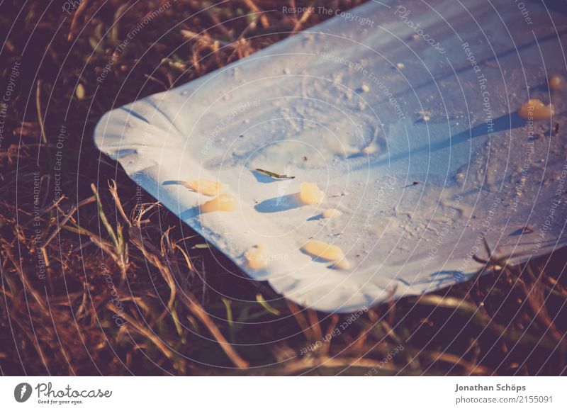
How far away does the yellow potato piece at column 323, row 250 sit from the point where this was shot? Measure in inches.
12.0 inches
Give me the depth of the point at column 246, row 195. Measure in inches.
12.0 inches
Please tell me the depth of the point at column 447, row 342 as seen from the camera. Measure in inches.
11.7 inches
